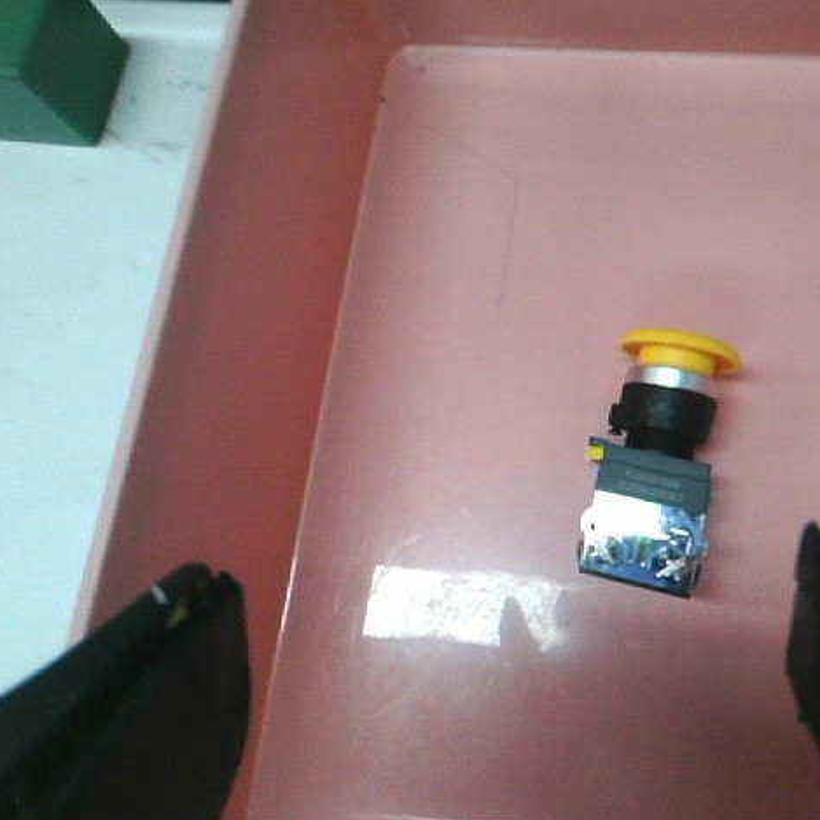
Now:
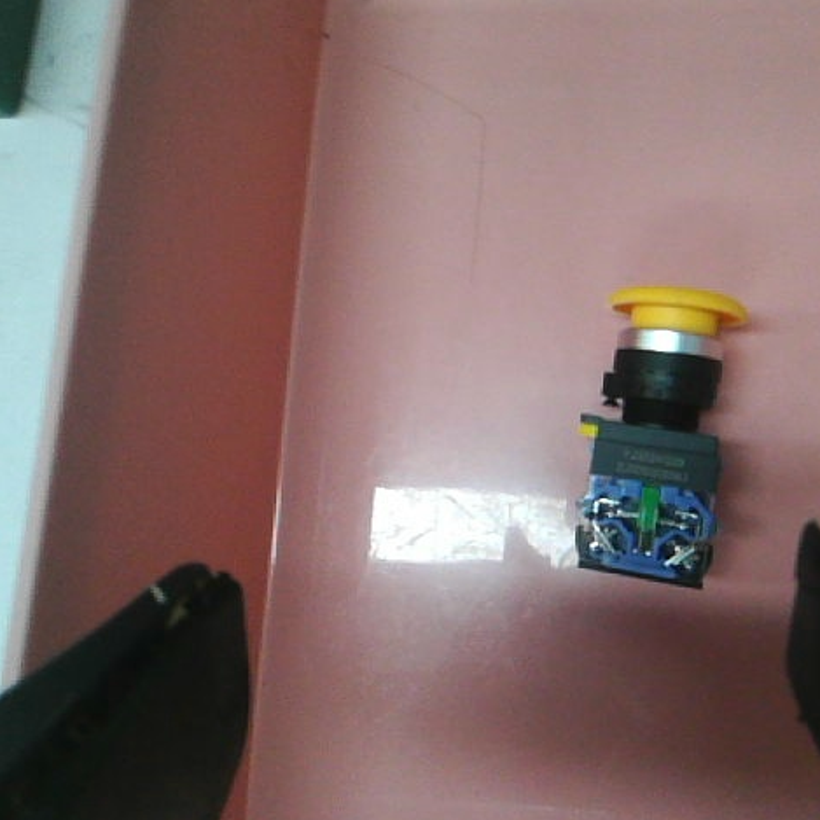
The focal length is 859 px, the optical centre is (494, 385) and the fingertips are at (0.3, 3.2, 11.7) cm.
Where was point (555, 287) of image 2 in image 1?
[571, 329]
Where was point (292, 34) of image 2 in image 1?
[356, 94]
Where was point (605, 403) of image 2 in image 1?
[611, 431]
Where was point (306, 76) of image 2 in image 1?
[364, 132]
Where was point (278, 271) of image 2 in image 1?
[324, 301]
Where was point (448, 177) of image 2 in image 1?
[482, 227]
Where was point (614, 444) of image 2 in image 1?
[617, 465]
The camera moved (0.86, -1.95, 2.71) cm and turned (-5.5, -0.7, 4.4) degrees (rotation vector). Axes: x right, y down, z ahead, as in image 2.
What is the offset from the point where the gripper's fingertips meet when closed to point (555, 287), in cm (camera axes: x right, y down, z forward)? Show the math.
In image 1: (571, 329)
Lens distortion: small
Corrected for the turn = (571, 329) rotated by (5.5, 0.7, -4.4) degrees = (575, 239)
Parallax in y = 239 - 287 = -48 px
Pixels from centre = 239 - 385 = -146 px
Depth = (focal length × move down - pixels from centre × move ahead) / parallax = (859 × (-1.95) - (-146) × 2.71) / (-48) = (-1675.05 - (-395.66)) / (-48) = -1279.39 / (-48) = 26.7 cm
Right of the camera = (x - centre x) × depth / focal length = (555 - 494) × 26.7 / 859 = 1.9 cm
Down from the camera = (y - centre y) × depth / focal length = (287 - 385) × 26.7 / 859 = -3.0 cm
Offset = (right, down, depth) - fingertips = (1.9, -3.0, 26.7) - (0.3, 3.2, 11.7) = (1.6, -6.2, 15.0) cm
Between the fingers? no
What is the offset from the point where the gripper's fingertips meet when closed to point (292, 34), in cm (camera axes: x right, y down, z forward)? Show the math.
In image 1: (356, 94)
Lens distortion: small
Corrected for the turn = (356, 94) rotated by (5.5, 0.7, -4.4) degrees = (336, 11)
Parallax in x = 336 - 292 = 44 px
Pixels from centre = 336 - 494 = -158 px
Depth = (focal length × move right - pixels from centre × move ahead) / parallax = (859 × 0.86 - (-158) × 2.71) / 44 = (738.74 - (-428.18)) / 44 = 1166.92 / 44 = 26.5 cm
Right of the camera = (x - centre x) × depth / focal length = (292 - 494) × 26.5 / 859 = -6.2 cm
Down from the camera = (y - centre y) × depth / focal length = (34 - 385) × 26.5 / 859 = -10.8 cm
Offset = (right, down, depth) - fingertips = (-6.2, -10.8, 26.5) - (0.3, 3.2, 11.7) = (-6.5, -14.0, 14.8) cm
Between the fingers? no
